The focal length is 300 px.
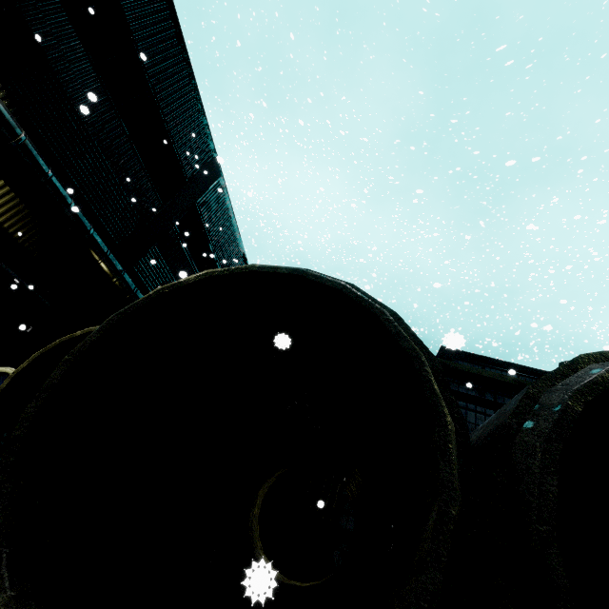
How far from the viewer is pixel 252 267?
1872 mm

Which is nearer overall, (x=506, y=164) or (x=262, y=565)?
(x=262, y=565)

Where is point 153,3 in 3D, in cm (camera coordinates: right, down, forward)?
(-516, -1030, 1041)

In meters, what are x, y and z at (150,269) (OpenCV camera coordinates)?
(-6.53, -1.48, 12.95)

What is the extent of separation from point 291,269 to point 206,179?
1487cm

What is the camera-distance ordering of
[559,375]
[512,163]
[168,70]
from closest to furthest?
[559,375] < [512,163] < [168,70]

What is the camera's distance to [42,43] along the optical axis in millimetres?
7812

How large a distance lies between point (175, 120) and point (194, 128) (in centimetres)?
121

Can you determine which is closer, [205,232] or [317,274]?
[317,274]

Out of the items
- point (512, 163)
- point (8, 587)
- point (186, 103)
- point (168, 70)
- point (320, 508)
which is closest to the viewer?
point (8, 587)

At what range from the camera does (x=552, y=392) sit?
4.43 feet

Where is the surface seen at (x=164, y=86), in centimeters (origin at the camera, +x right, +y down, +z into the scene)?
(-532, -828, 1155)

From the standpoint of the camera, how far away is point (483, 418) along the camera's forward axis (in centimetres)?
824

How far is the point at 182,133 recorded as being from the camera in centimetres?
1291

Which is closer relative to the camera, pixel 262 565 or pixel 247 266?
pixel 262 565

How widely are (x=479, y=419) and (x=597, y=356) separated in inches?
316

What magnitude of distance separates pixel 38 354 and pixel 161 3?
44.0ft

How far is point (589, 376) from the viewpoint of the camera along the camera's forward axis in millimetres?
1335

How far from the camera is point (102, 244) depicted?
29.7ft

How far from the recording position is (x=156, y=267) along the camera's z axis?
13.2 meters

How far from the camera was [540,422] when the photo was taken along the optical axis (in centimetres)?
125

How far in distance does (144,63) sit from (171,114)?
1807 millimetres

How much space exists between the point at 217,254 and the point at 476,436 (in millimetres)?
17136
